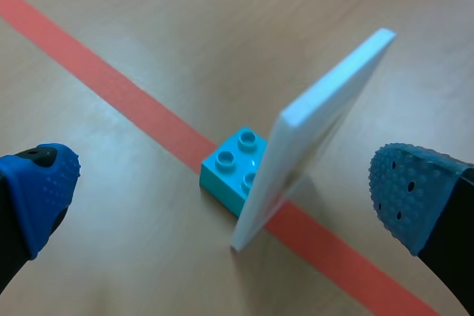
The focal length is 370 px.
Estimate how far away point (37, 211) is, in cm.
9.3
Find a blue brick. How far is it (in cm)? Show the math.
Location: (228, 169)
Endpoints: (217, 198), (245, 127)
Apparent span = sqrt((245 - 217)**2 + (198 - 127)**2) = 76 px
Real span ~ 3.5 cm
Distance = focal length * real span / apparent span = 370 * 3.5 / 76 = 17.0 cm
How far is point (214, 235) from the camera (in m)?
0.166
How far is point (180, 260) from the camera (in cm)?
15.9
